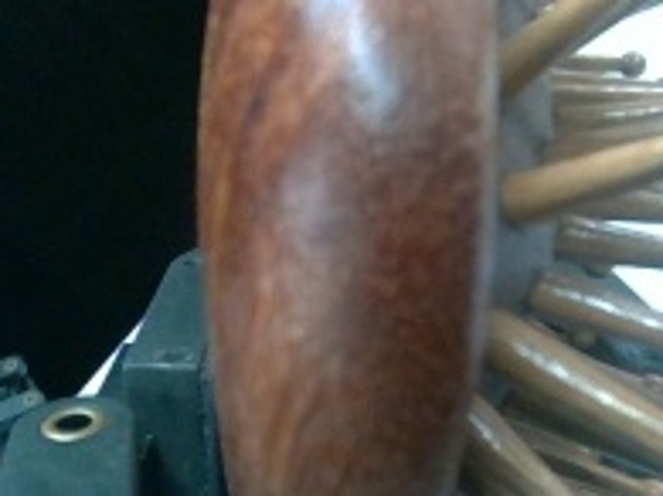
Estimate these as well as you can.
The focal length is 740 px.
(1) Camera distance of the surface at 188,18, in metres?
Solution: 1.25 m.
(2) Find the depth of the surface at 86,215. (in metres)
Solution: 1.24 m.
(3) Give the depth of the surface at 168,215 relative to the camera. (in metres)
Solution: 1.32 m.
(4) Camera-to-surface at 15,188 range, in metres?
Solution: 1.16 m.
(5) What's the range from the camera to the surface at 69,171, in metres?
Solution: 1.20 m.
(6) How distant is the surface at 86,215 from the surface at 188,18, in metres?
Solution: 0.37 m.
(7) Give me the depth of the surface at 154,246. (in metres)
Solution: 1.32 m.
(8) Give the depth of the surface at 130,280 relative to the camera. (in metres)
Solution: 1.32 m.
